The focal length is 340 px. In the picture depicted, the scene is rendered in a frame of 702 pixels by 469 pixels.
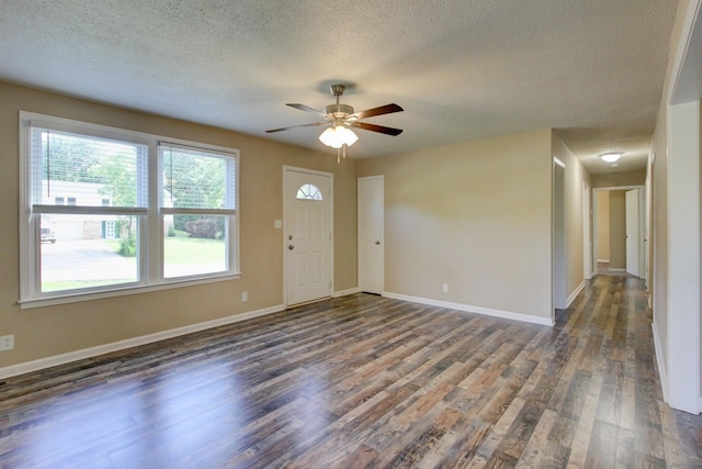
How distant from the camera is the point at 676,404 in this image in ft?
7.73

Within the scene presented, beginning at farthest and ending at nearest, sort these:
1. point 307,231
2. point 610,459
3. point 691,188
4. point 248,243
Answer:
1. point 307,231
2. point 248,243
3. point 691,188
4. point 610,459

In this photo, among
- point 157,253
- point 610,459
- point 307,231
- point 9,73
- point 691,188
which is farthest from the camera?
point 307,231

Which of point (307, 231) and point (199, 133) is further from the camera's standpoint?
point (307, 231)

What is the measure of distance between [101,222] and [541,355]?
456 centimetres

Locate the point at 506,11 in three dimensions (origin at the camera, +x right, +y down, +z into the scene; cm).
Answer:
(88, -126, 195)

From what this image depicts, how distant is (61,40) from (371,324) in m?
3.89

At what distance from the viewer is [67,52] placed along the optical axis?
7.94ft

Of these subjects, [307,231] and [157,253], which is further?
[307,231]

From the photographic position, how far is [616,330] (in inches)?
162

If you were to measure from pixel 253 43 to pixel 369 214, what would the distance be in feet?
13.7

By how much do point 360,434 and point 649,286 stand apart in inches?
232

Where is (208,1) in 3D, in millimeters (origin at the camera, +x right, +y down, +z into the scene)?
(-773, -1266, 1872)

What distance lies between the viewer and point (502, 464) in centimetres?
185

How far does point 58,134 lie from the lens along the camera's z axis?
3.19m

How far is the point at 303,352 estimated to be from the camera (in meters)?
3.47

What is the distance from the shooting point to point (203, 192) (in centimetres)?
426

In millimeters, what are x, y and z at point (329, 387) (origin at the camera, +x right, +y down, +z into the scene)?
(-170, 1209, 2727)

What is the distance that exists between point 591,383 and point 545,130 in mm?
2933

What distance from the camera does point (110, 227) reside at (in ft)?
11.6

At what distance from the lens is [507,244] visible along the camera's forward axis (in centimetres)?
462

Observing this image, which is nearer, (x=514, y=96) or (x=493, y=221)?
(x=514, y=96)

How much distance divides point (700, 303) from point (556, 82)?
195cm
